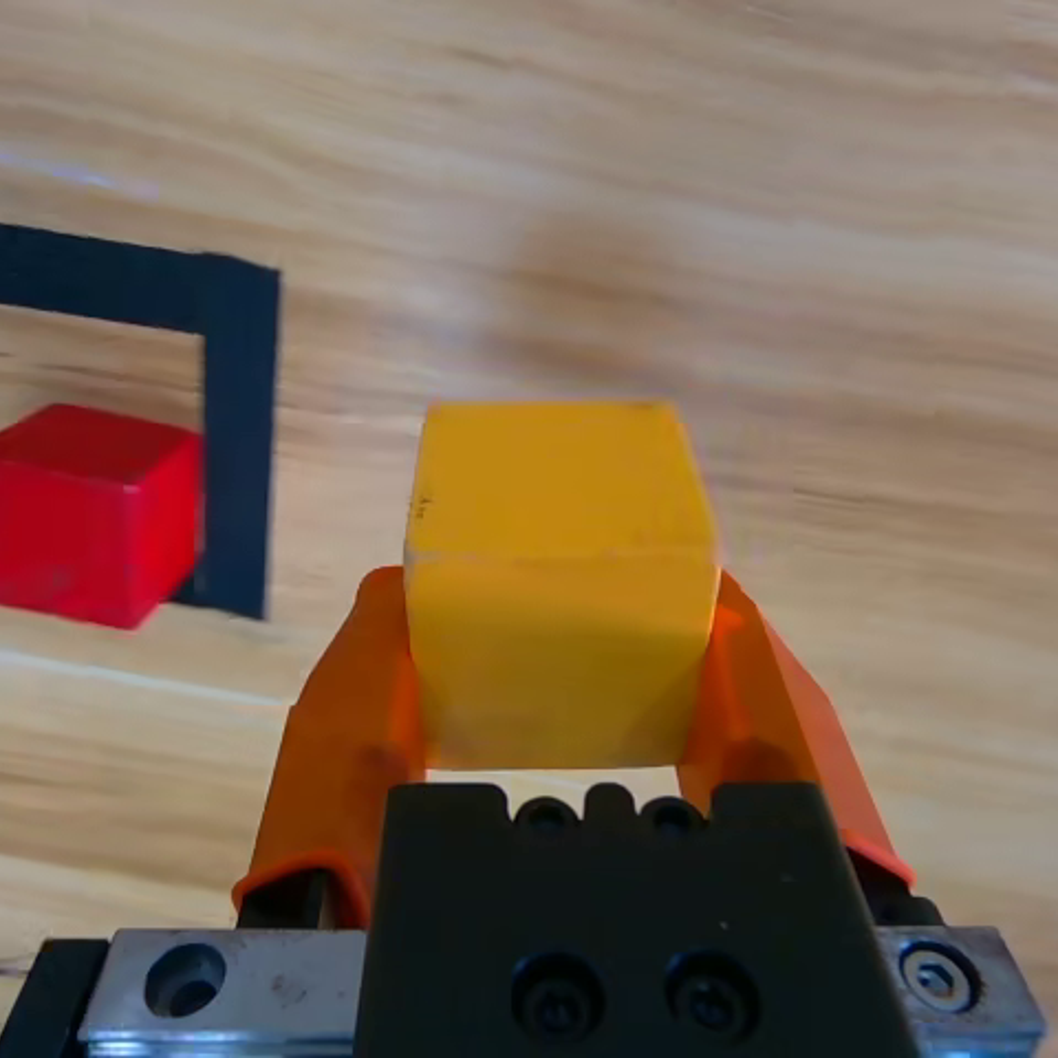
breadth of the yellow cube at column 563, row 541 = 1.6 inches
nearer of the red cube at column 82, row 497 and the yellow cube at column 563, row 541 = The yellow cube
